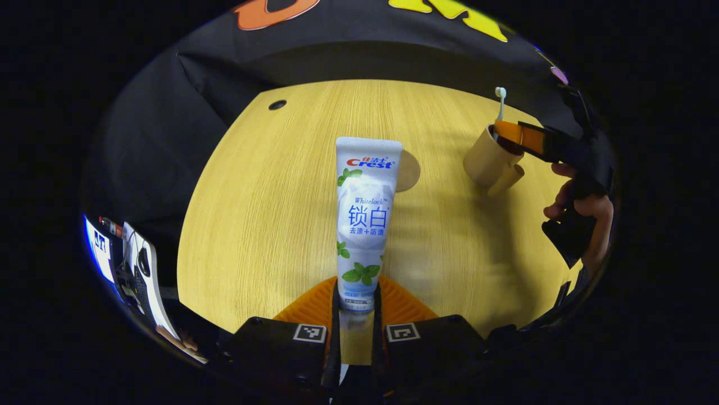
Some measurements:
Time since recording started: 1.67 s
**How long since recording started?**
It has been 1.67 s since recording started.

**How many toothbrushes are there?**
There is one toothbrush.

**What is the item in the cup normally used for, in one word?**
Brushing

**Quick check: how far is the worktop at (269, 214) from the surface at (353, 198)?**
About 21.1 centimeters.

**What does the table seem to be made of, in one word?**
Wood

